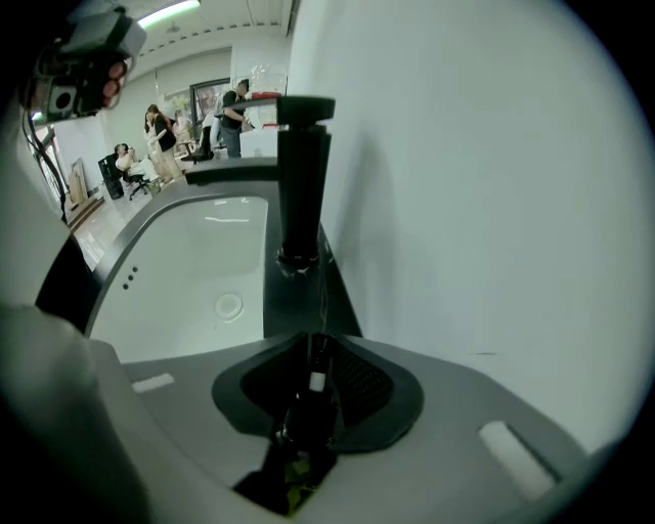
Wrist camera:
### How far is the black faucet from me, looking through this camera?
approx. 14.8 cm

